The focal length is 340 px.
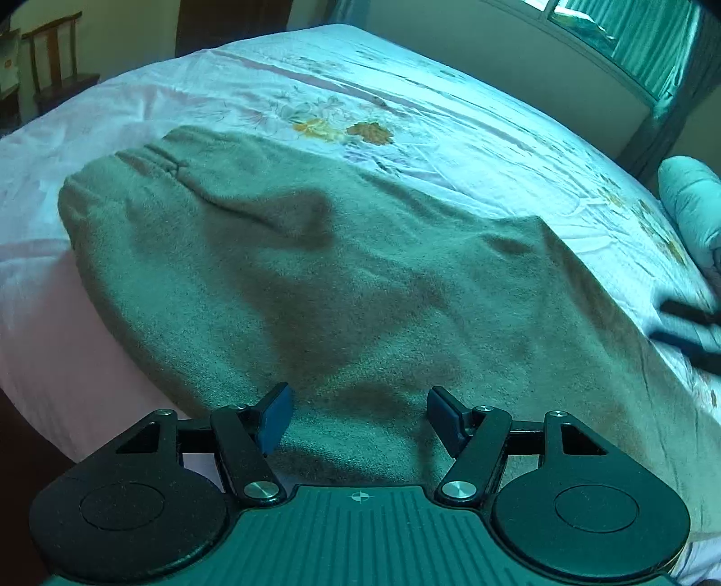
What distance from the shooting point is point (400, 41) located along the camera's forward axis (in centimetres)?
127.5

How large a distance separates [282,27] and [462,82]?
1275 millimetres

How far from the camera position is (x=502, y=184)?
0.395m

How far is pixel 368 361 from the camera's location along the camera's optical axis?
0.165m

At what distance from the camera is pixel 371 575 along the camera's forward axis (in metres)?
0.041

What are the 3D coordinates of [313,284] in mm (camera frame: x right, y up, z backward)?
(-25, 14, -179)

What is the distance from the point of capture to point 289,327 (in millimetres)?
165

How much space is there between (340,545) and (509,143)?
2.119 feet

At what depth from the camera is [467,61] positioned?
1.254 m

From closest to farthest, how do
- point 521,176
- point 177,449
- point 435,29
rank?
point 177,449 → point 521,176 → point 435,29

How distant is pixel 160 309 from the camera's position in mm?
144

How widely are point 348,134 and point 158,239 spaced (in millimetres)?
295

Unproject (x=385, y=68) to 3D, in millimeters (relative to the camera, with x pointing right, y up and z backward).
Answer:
(61, 579, -649)

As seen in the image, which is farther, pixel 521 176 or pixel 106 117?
pixel 521 176

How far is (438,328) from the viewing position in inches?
7.53

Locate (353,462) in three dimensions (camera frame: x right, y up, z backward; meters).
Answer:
(-0.002, -0.062, -0.127)

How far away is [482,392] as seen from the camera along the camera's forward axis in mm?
175

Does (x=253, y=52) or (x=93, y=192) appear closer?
(x=93, y=192)

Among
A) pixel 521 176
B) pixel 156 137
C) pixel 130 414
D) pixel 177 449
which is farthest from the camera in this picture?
pixel 521 176

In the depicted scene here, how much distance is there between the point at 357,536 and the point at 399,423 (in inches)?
4.13

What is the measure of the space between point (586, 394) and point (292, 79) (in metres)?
0.576

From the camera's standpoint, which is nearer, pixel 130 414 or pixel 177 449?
pixel 177 449

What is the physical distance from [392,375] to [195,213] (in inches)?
5.77
